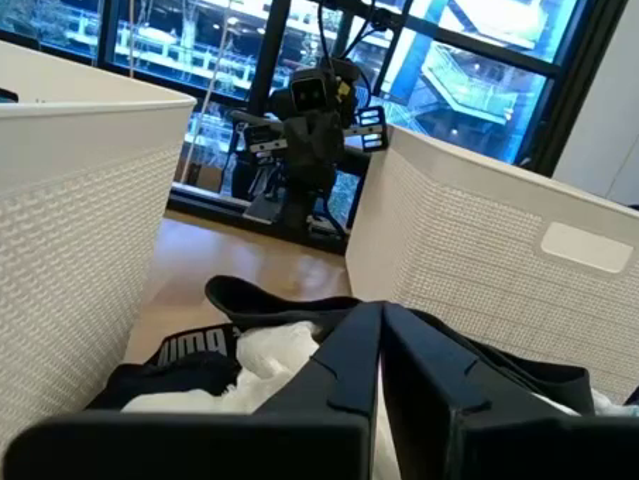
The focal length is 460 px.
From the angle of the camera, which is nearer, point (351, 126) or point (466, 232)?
point (466, 232)

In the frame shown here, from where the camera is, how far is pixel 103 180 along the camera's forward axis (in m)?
0.182

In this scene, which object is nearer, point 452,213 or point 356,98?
point 452,213

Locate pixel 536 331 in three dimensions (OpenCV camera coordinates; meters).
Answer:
(0.199, 0.084, 0.413)

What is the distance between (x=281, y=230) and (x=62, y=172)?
0.585 m

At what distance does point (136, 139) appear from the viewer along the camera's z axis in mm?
198

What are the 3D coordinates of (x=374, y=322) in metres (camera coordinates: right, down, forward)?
(0.011, 0.017, 0.091)

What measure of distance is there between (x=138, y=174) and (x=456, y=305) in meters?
0.297

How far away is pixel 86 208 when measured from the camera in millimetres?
178

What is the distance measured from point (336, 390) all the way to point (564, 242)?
37.7 cm

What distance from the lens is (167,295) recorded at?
47.2 centimetres

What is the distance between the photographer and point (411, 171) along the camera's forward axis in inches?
17.16

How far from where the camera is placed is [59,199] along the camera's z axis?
0.154m

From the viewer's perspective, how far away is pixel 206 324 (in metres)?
0.442

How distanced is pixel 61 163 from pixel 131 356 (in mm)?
260

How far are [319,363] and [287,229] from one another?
666mm

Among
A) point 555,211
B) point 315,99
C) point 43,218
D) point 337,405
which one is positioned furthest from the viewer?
point 315,99

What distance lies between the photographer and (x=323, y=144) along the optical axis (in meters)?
0.594

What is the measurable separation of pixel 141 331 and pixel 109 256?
8.05 inches

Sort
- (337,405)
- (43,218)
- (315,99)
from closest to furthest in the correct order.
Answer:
1. (337,405)
2. (43,218)
3. (315,99)

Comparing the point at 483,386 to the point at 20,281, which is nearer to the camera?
the point at 483,386

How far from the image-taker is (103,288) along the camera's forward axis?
0.230 metres

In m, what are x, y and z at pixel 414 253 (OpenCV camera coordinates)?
(0.082, 0.012, 0.394)
